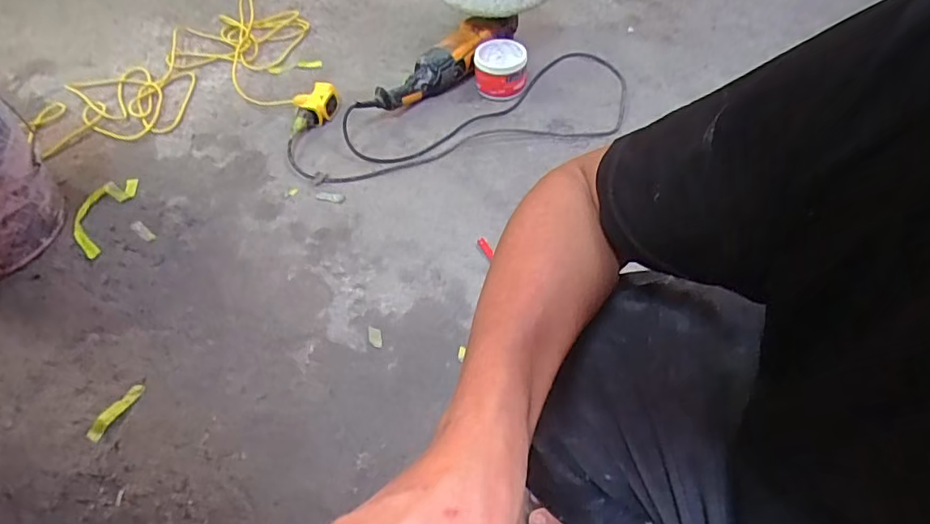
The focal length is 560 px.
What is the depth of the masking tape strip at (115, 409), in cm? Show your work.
Endpoints: (141, 383), (88, 439)
Physical span: about 10.2 cm
Span in pixels = sqrt((141 - 88)^2 + (439 - 383)^2) = 77 px
Distance from the camera = focal length * physical span / span in pixels = 560 * 10.2 / 77 = 74.2 cm
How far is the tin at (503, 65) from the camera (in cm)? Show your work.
Endpoints: (500, 39), (500, 100)
Physical span: about 12.8 cm
Span in pixels = 100 - 39 = 61 px
Distance from the camera = focal length * physical span / span in pixels = 560 * 12.8 / 61 = 117.5 cm
